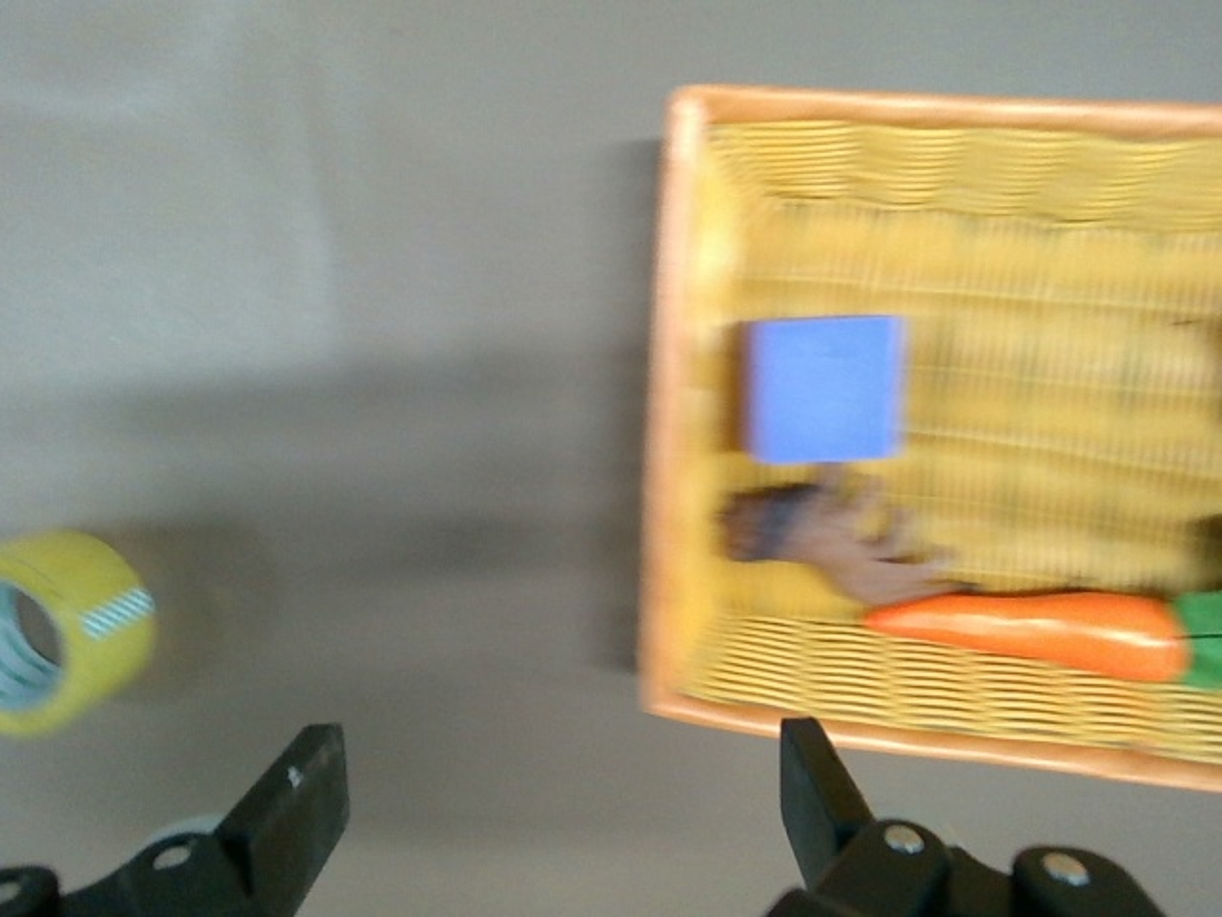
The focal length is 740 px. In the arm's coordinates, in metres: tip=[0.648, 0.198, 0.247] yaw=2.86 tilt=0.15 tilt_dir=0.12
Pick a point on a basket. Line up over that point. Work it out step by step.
Basket: at (1041, 237)
Going straight down, the gripper lands at: (650, 495)
Offset right in the image ≈ 0.191 m
Offset up in the image ≈ 0.130 m
Image right, in the arm's axes = (cos(yaw), sin(yaw)) = (cos(2.86), sin(2.86)) = (-0.961, 0.278)
Image up, in the arm's axes = (-sin(yaw), cos(yaw)) = (-0.278, -0.961)
Move = offset right × image right + offset up × image up = 0.191 × (-0.961, 0.278) + 0.130 × (-0.278, -0.961) = (-0.220, -0.072) m
New position = tip + move = (0.648, 0.198) + (-0.220, -0.072) = (0.428, 0.126) m
Distance to move = √((-0.220)² + (-0.072)²) = 0.231 m
Lined up already (within 0.02 m)? 0.231 ≥ 0.02, so no
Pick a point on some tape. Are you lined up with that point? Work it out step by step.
Tape: at (73, 602)
Going straight down, the gripper lands at: (650, 495)
Offset right in the image ≈ -0.316 m
Offset up in the image ≈ -0.057 m
Image right, in the arm's axes = (cos(yaw), sin(yaw)) = (cos(2.86), sin(2.86)) = (-0.961, 0.278)
Image up, in the arm's axes = (-sin(yaw), cos(yaw)) = (-0.278, -0.961)
Move = offset right × image right + offset up × image up = -0.316 × (-0.961, 0.278) + (-0.057) × (-0.278, -0.961) = (0.320, -0.033) m
New position = tip + move = (0.648, 0.198) + (0.320, -0.033) = (0.968, 0.165) m
Distance to move = √(0.320² + (-0.033)²) = 0.322 m
Lined up (within 0.02 m)? 0.322 ≥ 0.02, so no
